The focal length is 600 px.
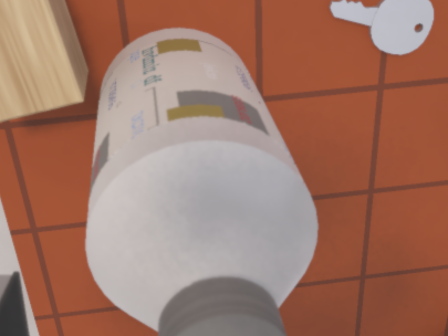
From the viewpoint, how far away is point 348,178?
0.298 m

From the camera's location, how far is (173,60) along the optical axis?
21.4 centimetres

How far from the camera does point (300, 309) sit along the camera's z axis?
336 mm

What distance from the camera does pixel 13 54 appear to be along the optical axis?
0.685 ft

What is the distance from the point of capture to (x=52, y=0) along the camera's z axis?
0.691ft

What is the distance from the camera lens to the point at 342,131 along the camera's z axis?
28.4 centimetres

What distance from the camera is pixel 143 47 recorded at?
9.25 inches

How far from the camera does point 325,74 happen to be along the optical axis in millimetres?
269

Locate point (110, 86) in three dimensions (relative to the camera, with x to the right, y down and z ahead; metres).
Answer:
(-0.043, -0.031, 0.226)

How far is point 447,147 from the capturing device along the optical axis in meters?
0.297
